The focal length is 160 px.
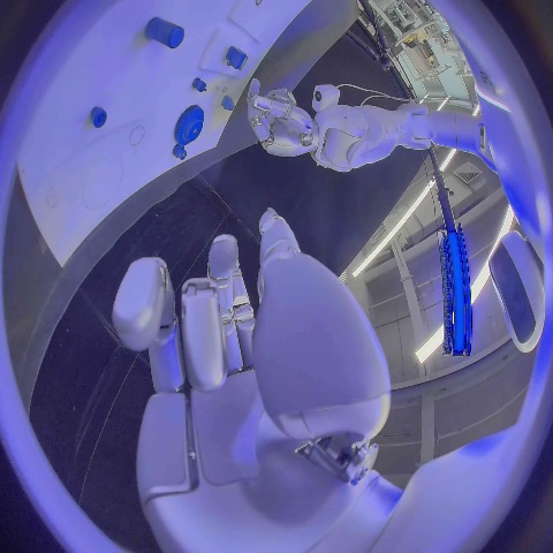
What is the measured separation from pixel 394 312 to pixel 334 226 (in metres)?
2.229

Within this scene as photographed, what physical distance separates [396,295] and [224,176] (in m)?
3.032

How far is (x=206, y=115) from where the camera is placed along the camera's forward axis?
21.8 cm

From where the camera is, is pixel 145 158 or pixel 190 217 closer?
pixel 145 158

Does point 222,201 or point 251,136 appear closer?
point 251,136

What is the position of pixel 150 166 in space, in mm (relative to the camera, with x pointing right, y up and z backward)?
(-193, 140, -178)

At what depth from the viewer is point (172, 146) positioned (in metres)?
0.197

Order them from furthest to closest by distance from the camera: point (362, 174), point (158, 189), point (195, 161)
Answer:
1. point (362, 174)
2. point (195, 161)
3. point (158, 189)

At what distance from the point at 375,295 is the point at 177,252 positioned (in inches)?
119.51

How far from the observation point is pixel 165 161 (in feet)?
0.680

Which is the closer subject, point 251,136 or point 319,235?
point 251,136

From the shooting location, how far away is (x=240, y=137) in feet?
1.482

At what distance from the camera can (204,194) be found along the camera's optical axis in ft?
2.548

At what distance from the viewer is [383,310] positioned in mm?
2399

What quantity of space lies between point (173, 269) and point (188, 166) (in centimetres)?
50.6

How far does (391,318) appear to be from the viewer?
2.287m

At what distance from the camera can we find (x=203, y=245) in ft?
2.558

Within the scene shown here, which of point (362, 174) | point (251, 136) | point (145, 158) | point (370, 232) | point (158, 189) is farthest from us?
point (370, 232)

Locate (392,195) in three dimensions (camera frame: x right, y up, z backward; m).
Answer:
(1.025, 0.551, -1.015)

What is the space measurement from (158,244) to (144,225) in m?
0.102

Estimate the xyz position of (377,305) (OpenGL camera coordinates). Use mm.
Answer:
(1966, -443, -2476)

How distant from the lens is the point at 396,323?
217.2cm

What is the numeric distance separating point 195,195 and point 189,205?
6.0cm
